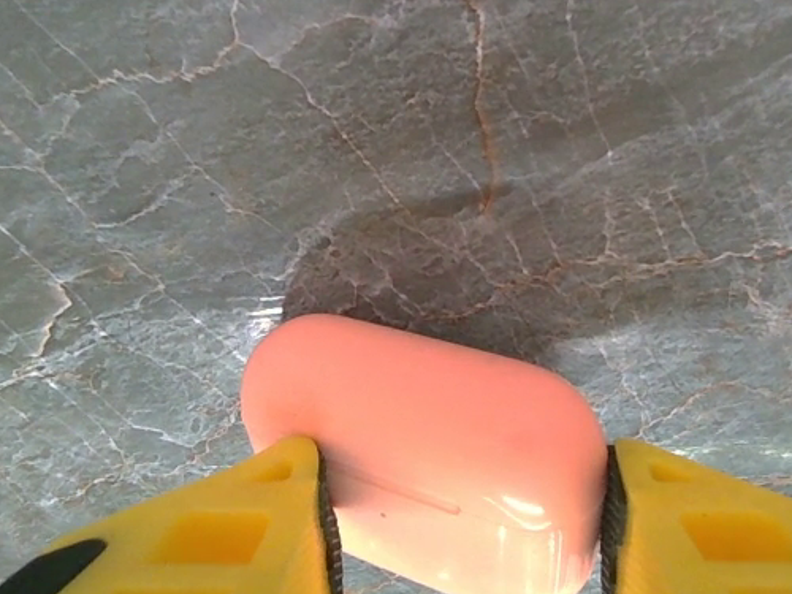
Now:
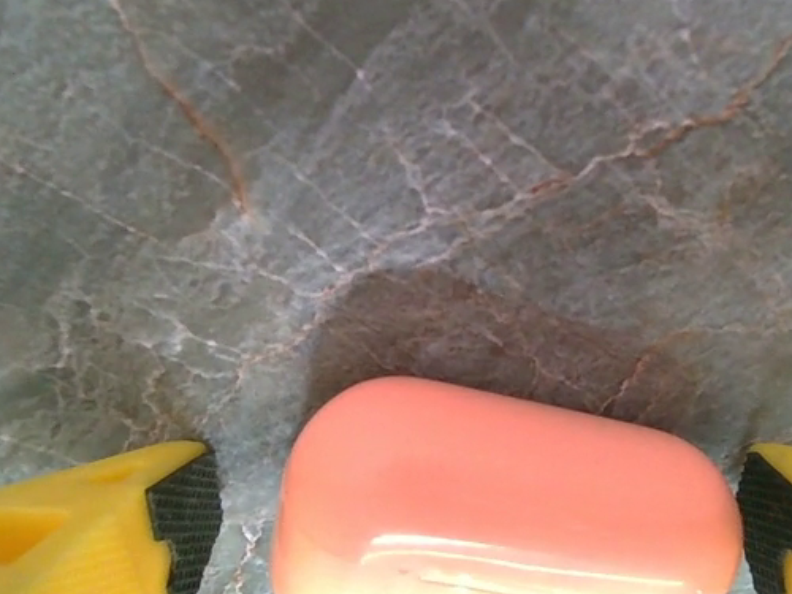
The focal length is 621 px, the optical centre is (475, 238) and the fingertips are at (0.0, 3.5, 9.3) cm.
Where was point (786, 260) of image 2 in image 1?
out of view
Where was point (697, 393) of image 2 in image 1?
[719, 431]
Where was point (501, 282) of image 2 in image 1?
[628, 314]
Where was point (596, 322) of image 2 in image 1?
[676, 360]
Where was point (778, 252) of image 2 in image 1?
out of view
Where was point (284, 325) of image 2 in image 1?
[463, 299]
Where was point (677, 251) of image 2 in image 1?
[750, 327]
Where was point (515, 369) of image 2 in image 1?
[606, 378]
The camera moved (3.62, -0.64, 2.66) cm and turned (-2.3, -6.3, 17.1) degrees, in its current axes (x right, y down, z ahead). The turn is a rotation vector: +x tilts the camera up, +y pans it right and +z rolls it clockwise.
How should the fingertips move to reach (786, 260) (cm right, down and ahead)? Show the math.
Match in image 1: out of view, so can't triangulate
Depth by eye ≈ 7.4 cm
Right of the camera = (x − centre x) × depth / focal length = (786 − 475) × 7.4 / 621 = 3.7 cm
Down from the camera = (y − centre y) × depth / focal length = (260 − 238) × 7.4 / 621 = 0.3 cm
From the fingertips = (right, down, depth) − fingertips = (3.7, 0.3, 7.4) − (0.0, 3.5, 9.3) = (3.7, -3.2, -1.9) cm
Between the fingers? no
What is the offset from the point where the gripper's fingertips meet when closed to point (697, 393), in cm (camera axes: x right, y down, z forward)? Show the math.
Match in image 1: (719, 431)
Lens distortion: small
Without the rotation = (719, 431) rotated by (2.3, 6.3, -17.1) degrees = (844, 320)
Disparity in x = 844 − 697 = 147 px
Pixels from centre = 844 − 475 = 369 px
Depth = (focal length × move right − pixels from centre × move ahead) / disparity = (621 × 3.62 − 369 × 2.66) / 147 = (2248.02 − 981.54) / 147 = 1266.48 / 147 = 8.6 cm
Right of the camera = (x − centre x) × depth / focal length = (697 − 475) × 8.6 / 621 = 3.1 cm
Down from the camera = (y − centre y) × depth / focal length = (393 − 238) × 8.6 / 621 = 2.1 cm
From the fingertips = (right, down, depth) − fingertips = (3.1, 2.1, 8.6) − (0.0, 3.5, 9.3) = (3.1, -1.4, -0.7) cm
Between the fingers? maybe
